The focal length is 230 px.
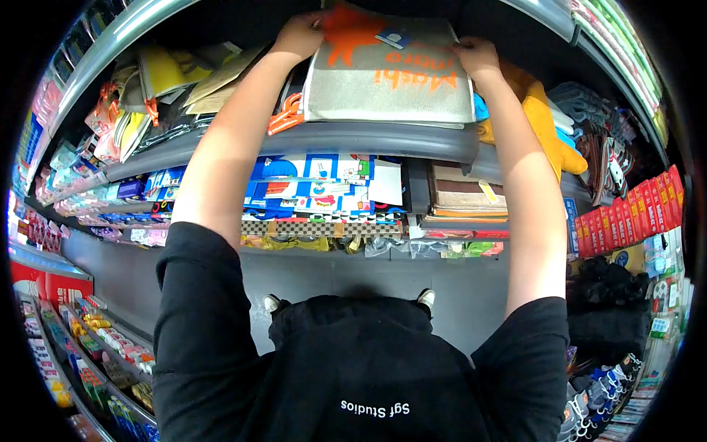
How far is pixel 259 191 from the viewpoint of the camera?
1.720 feet

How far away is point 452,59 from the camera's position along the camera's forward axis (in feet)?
0.870

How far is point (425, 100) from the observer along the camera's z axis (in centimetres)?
28.5

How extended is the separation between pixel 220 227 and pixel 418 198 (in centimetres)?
72.7

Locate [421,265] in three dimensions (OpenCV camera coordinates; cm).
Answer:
(37.7, 21.1, 122.2)

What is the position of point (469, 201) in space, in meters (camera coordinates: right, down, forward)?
(0.328, -0.076, 0.589)

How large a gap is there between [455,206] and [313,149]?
40.9cm

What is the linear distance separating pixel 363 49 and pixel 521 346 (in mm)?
451

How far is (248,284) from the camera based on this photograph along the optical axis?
1.267 metres

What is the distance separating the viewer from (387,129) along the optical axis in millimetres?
369

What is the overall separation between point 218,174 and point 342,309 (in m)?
0.360

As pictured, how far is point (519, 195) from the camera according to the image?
210 mm

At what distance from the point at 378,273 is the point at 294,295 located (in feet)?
1.753

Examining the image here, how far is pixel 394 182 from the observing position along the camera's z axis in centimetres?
53.5

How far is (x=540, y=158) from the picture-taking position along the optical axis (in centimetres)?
19.1

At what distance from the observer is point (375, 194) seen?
0.512 metres

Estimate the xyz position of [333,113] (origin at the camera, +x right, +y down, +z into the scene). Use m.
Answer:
(-0.029, -0.156, 0.282)
